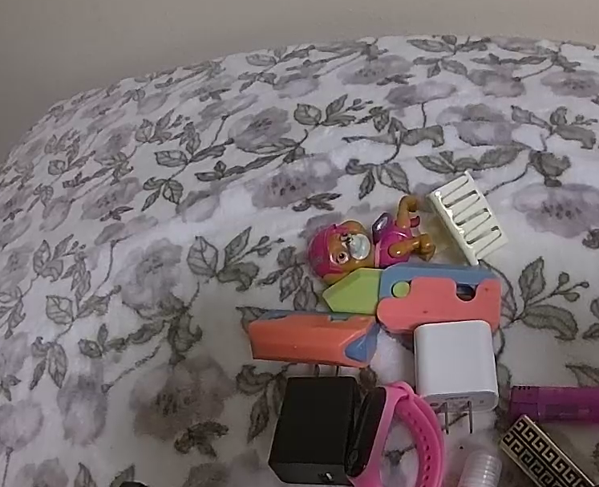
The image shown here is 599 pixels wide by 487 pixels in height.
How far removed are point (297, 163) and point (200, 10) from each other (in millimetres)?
381

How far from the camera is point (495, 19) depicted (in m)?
0.515

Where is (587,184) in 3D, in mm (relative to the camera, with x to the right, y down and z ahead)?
(211, -53, 324)

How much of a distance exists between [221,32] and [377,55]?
24.6cm

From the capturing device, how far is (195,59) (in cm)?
70.4

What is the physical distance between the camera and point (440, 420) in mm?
241

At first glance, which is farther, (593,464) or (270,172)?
(270,172)

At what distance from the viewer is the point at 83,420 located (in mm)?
309

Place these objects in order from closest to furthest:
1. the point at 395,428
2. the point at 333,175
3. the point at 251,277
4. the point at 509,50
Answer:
the point at 395,428 → the point at 251,277 → the point at 333,175 → the point at 509,50

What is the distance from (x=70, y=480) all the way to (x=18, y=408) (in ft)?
0.321

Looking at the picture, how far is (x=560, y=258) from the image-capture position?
0.944 ft

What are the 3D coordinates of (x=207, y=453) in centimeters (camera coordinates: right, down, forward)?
(-5.7, 12.0, 26.6)

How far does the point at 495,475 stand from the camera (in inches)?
7.89

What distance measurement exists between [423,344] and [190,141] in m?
0.366

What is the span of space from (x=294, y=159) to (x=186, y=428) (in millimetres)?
249

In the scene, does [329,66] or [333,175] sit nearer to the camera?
[333,175]

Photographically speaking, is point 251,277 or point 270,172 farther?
point 270,172

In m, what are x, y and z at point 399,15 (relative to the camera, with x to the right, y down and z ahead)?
(0.112, -0.289, 0.560)

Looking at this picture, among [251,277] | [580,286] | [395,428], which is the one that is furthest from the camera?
[251,277]

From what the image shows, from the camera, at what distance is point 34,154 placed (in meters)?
0.672

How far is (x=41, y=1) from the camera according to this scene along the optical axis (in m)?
0.693

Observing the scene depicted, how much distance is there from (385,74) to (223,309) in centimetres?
31.3

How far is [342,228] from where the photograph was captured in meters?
0.315
